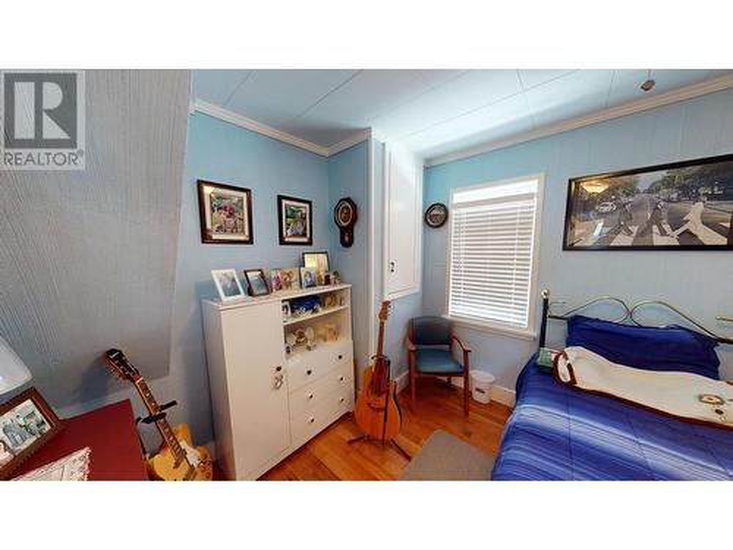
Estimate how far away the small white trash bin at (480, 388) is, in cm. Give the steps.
Endpoints: (482, 370), (482, 403)
Physical size ≈ 32.1 cm
Size in pixels = 403 - 370 = 33 px
Focal length ≈ 220 px
Depth = focal length · physical size / size in pixels = 220 · 32.1 / 33 = 214.0 cm
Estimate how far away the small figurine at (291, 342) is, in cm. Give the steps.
Endpoints: (290, 332), (291, 354)
Physical size ≈ 18.2 cm
Size in pixels = √((291 - 290)² + (354 - 332)²) = 22 px
Depth = focal length · physical size / size in pixels = 220 · 18.2 / 22 = 182.0 cm
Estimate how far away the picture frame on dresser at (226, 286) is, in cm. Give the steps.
Endpoints: (222, 269), (234, 300)
Physical size ≈ 21.8 cm
Size in pixels = √((234 - 222)² + (300 - 269)²) = 33 px
Depth = focal length · physical size / size in pixels = 220 · 21.8 / 33 = 145.3 cm
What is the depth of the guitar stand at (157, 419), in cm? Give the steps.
Endpoints: (175, 400), (159, 449)
Physical size ≈ 24.9 cm
Size in pixels = √((175 - 159)² + (449 - 400)²) = 52 px
Depth = focal length · physical size / size in pixels = 220 · 24.9 / 52 = 105.3 cm
